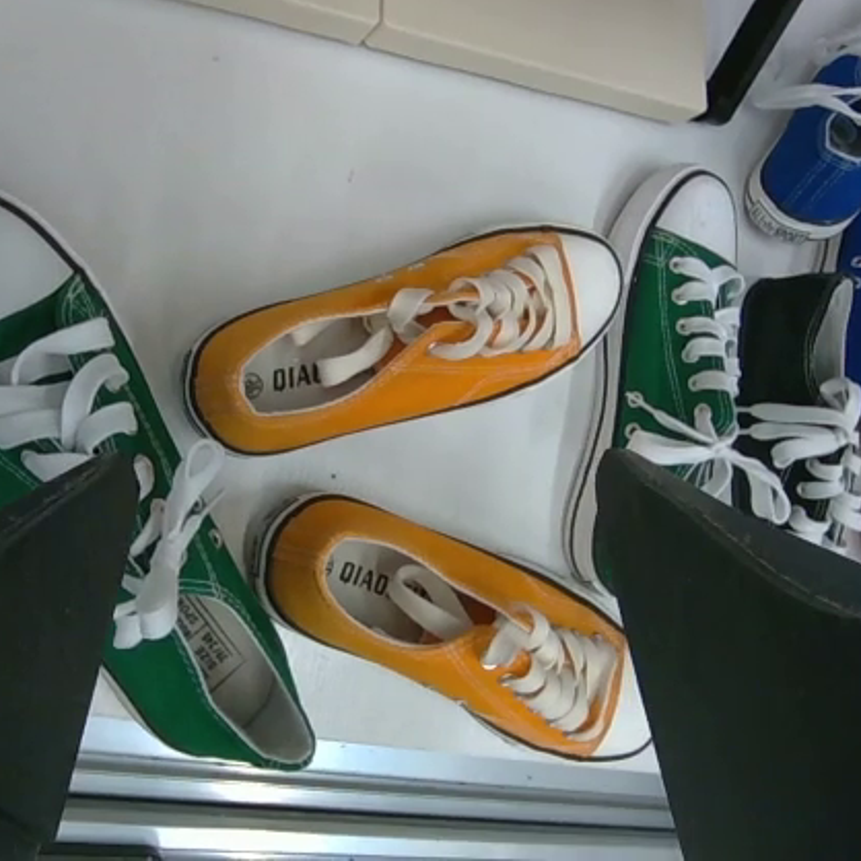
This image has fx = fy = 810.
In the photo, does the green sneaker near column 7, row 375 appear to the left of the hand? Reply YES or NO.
YES
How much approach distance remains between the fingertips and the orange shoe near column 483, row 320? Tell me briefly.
That'd be 170 mm.
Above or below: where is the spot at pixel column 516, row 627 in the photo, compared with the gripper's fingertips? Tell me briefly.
In the photo, the spot at pixel column 516, row 627 is below the gripper's fingertips.
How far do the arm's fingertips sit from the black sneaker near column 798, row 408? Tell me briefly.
404 mm in a straight line.
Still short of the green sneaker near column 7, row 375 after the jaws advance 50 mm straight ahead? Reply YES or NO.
YES
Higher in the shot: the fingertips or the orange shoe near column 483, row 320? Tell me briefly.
In the shot, the orange shoe near column 483, row 320 appears higher than the fingertips.
